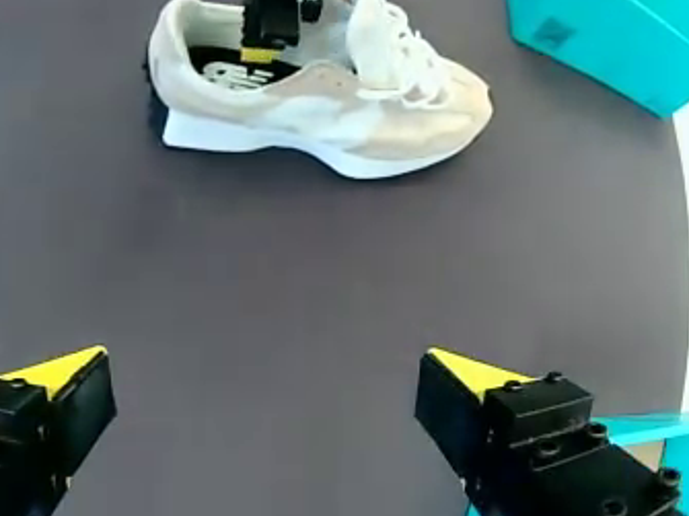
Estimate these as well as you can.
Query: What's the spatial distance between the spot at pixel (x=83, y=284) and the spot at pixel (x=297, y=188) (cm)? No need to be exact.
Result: Around 19 cm, point to point.
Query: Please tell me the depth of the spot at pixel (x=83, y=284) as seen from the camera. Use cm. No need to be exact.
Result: Around 29 cm.
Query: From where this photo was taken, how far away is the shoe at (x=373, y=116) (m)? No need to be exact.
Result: Close to 0.31 m.
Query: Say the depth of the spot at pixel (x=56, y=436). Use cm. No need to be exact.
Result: Looks like 7 cm.
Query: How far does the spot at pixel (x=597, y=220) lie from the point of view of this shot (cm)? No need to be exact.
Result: That's 42 cm.
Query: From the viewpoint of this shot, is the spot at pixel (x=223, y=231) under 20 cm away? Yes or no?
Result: no
